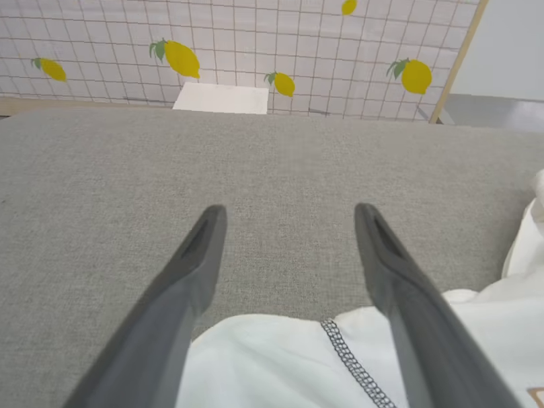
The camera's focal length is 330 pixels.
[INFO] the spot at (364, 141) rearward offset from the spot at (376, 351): 16.3 cm
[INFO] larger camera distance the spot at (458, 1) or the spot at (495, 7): The spot at (495, 7)
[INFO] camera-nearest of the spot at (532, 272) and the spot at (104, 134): The spot at (532, 272)
